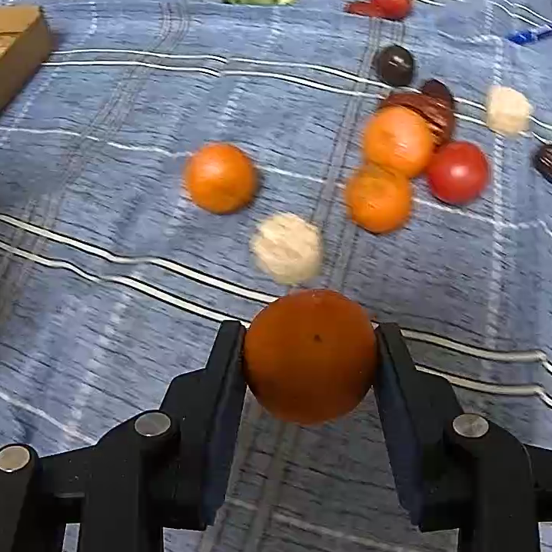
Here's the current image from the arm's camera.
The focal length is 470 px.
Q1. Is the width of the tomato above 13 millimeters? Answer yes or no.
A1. Yes

